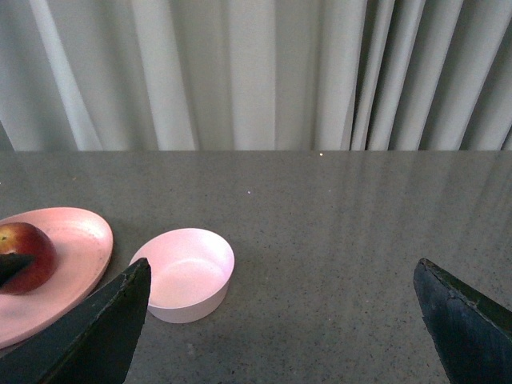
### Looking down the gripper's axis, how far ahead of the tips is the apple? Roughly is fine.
21cm along the approach axis.

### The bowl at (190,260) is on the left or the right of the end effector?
Pretty sure it's left.

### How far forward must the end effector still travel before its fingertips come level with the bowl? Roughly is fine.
Close to 24cm.

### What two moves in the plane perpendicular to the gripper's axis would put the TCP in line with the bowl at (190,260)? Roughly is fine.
The gripper should go 9cm to the left and 21cm down.

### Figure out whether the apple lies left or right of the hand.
Left, judging by the image.

